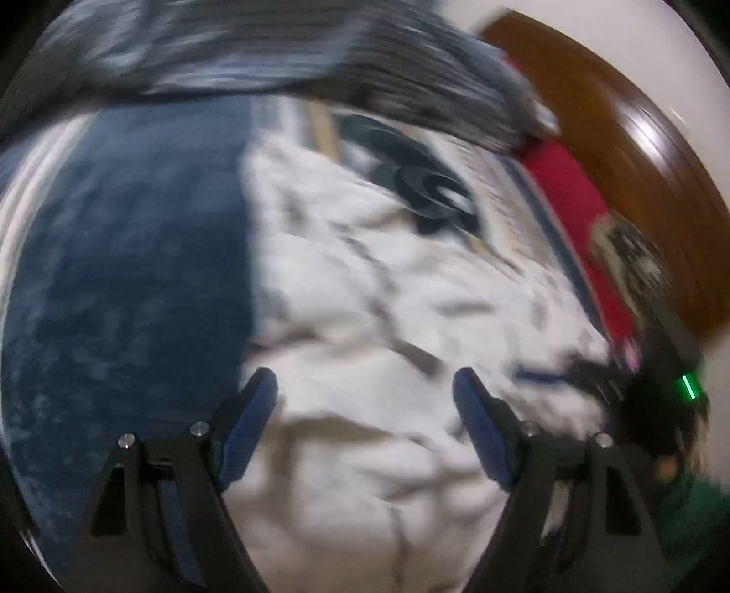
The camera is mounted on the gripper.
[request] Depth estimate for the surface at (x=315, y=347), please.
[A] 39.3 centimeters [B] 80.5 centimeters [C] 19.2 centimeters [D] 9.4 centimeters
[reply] C
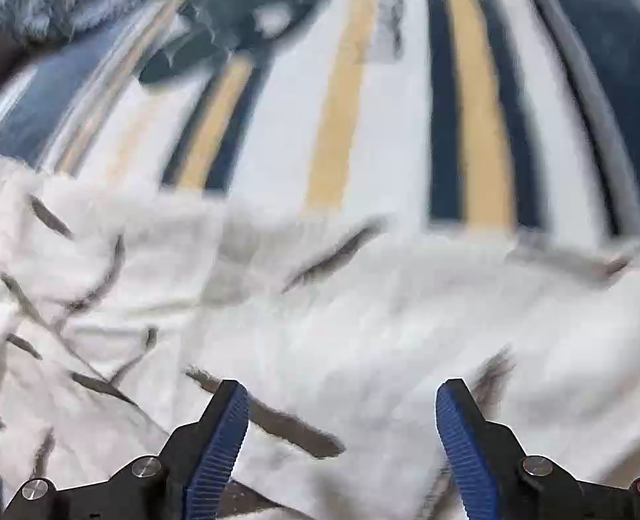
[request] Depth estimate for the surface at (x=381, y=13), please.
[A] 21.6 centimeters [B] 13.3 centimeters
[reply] A
